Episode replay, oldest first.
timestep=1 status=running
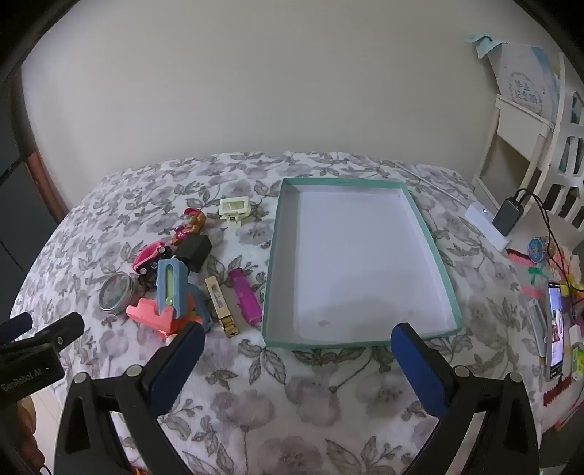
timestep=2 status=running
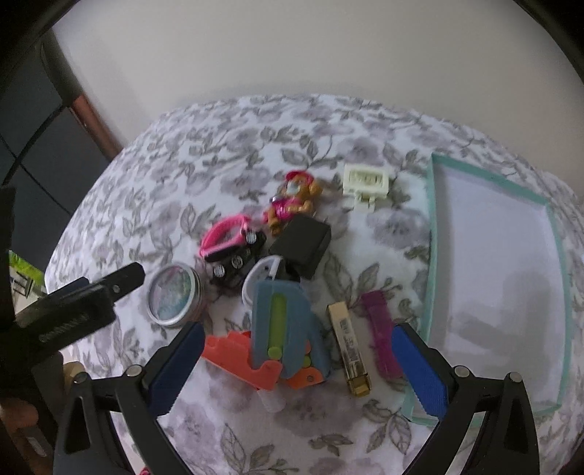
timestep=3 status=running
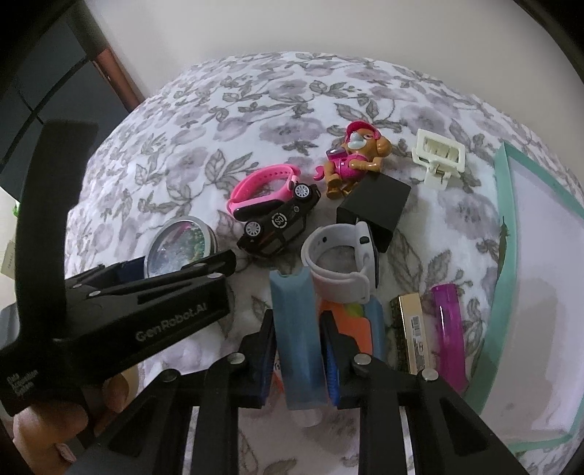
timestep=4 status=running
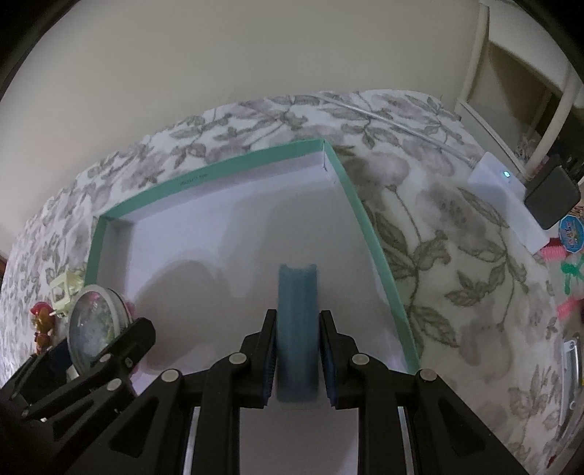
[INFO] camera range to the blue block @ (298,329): 9cm
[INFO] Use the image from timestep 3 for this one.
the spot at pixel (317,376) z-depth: 9cm
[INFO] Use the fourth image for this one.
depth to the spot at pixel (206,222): 17cm
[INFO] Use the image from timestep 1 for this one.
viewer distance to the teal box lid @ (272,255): 30cm
